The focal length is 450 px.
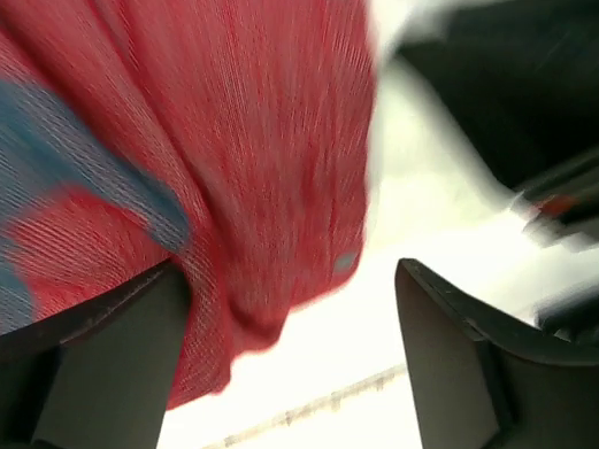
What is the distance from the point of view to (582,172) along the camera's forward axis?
0.12m

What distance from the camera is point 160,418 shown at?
12.3 cm

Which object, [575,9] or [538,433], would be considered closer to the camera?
[538,433]

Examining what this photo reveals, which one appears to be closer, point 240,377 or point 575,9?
point 575,9

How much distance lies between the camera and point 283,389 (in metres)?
0.39

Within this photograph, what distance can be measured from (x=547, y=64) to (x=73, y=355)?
12.8 cm

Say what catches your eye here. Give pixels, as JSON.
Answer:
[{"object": "pillowcase", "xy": [209, 105]}]

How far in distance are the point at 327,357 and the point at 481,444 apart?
325mm

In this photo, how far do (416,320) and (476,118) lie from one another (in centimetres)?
7.4

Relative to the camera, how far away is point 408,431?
1.418ft

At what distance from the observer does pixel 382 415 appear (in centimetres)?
42.0

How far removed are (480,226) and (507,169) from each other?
261 mm

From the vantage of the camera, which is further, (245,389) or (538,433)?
(245,389)

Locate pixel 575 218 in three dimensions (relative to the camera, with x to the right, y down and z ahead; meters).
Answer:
(0.087, -0.002, 0.138)

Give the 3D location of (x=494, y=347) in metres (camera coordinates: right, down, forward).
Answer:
(0.032, 0.020, 0.074)

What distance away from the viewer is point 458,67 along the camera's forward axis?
14.0 centimetres

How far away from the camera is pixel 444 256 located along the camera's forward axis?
394 mm

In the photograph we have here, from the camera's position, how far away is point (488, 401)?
0.07 m
